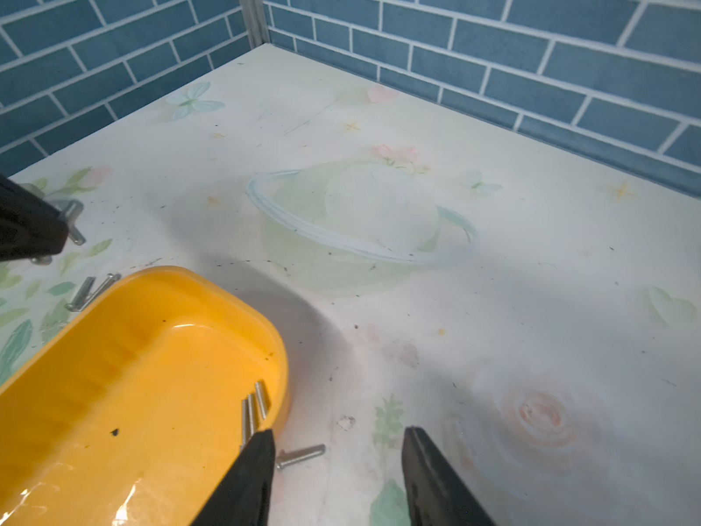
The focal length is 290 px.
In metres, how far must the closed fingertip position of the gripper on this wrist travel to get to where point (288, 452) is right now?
0.145

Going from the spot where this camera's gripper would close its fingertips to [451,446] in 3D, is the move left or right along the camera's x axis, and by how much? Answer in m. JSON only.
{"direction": "right", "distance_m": 0.078}

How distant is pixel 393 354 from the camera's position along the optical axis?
0.252 meters

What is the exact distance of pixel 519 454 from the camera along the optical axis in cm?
21.2

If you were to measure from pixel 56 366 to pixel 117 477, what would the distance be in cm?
8.7

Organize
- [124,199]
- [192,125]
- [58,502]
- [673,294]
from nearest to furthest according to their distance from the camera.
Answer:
[58,502]
[673,294]
[124,199]
[192,125]

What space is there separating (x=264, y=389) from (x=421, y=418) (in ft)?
0.407

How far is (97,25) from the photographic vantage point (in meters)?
0.446

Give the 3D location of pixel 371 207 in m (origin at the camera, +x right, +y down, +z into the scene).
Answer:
(0.023, -0.060, 0.351)

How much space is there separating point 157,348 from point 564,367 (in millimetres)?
345

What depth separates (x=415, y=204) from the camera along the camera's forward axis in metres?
0.352

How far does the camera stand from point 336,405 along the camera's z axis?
0.229 metres

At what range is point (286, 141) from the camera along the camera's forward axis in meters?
0.433

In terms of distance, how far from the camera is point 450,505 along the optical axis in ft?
0.206

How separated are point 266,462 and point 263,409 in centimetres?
15.4

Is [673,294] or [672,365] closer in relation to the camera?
[672,365]

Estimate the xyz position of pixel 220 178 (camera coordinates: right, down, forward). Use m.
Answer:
(-0.177, -0.106, 0.390)

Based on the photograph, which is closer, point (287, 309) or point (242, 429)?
point (242, 429)

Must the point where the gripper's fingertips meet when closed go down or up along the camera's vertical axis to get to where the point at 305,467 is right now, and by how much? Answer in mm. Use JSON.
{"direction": "down", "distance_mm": 83}

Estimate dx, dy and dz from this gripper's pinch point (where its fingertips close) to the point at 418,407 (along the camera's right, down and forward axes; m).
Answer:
(0.057, 0.051, 0.135)

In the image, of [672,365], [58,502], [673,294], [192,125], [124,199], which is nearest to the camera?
[58,502]

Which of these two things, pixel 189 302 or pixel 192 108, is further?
pixel 192 108

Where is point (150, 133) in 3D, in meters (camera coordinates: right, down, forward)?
(-0.322, -0.194, 0.458)

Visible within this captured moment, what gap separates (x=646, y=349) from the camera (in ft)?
0.839

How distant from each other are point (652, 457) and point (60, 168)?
71.8 cm

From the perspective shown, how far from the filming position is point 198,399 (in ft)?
0.746

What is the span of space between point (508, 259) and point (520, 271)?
0.050ft
